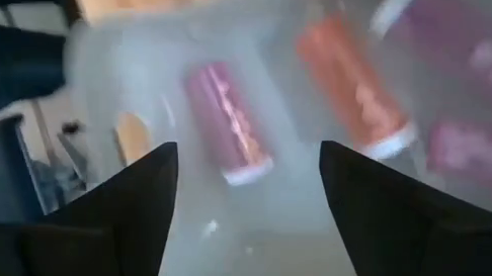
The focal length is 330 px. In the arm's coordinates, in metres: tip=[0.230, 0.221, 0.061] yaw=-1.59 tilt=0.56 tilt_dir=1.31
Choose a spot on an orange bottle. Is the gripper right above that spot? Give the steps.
Orange bottle: pixel (370, 113)
Going straight down, the gripper lands at: (315, 107)
Error right in the image: about 0.027 m
Error up in the image: about 0.001 m
Image right, in the arm's axes = (cos(yaw), sin(yaw)) = (cos(-1.59), sin(-1.59)) = (-0.019, -1.000)
Image up, in the arm's axes = (-sin(yaw), cos(yaw)) = (1.000, -0.019)
Move = error right * image right + error up * image up = 0.027 * (-0.019, -1.000) + 0.001 * (1.000, -0.019) = (0.000, -0.027) m
New position = tip + move = (0.230, 0.221) + (0.000, -0.027) = (0.230, 0.194) m
Length of the move = sqrt(0.000^2 + (-0.027)^2) = 0.027 m
Lined up (within 0.02 m)? 0.027 >= 0.02, so no
